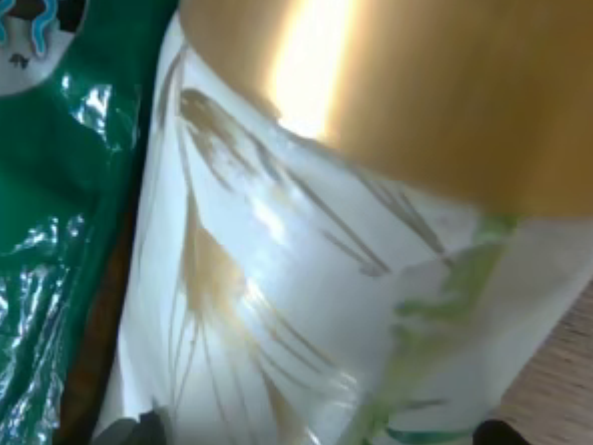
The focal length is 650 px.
Q1. If I'm looking through this camera, how far away is the surface at column 353, row 143?
[A] 0.038 m [B] 0.021 m [C] 0.069 m [D] 0.011 m
A1. C

Q2. Which is the more distant of the surface at column 535, row 25 and the surface at column 137, row 77?
[A] the surface at column 535, row 25 [B] the surface at column 137, row 77
A2. B

Q3. In this picture, how far from the camera is the surface at column 213, row 335?
[A] 0.081 m [B] 0.029 m [C] 0.049 m [D] 0.017 m
A3. A

Q4. For the surface at column 15, row 127 and the surface at column 339, row 257, whose distance to the camera is larger?
[A] the surface at column 339, row 257 [B] the surface at column 15, row 127
A4. B

Q5. From where this photo was taken, how far away is the surface at column 183, row 123?
[A] 0.161 m [B] 0.078 m [C] 0.686 m [D] 0.332 m
A5. B

